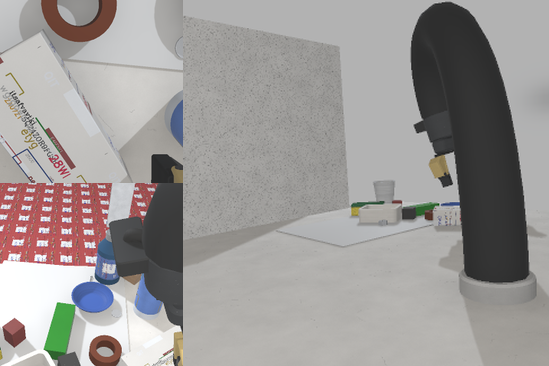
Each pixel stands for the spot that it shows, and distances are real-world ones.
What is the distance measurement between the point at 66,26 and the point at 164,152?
0.493 feet

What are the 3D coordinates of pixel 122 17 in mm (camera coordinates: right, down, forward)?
(24, -59, 216)

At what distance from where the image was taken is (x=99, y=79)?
0.759 feet

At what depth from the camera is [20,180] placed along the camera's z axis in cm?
25.1

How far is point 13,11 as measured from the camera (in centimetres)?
20.7

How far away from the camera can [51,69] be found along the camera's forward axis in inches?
7.33

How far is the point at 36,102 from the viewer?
0.629 ft

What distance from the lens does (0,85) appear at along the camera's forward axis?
18.6 cm

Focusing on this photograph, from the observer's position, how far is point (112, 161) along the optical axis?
21.1cm

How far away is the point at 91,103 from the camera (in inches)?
9.33

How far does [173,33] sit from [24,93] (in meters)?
0.129

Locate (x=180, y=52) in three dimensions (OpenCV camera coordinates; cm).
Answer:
(7.5, -3.3, 22.7)

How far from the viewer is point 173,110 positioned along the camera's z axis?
9.11 inches

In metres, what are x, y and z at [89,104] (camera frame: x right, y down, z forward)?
(-0.001, 0.011, 0.237)
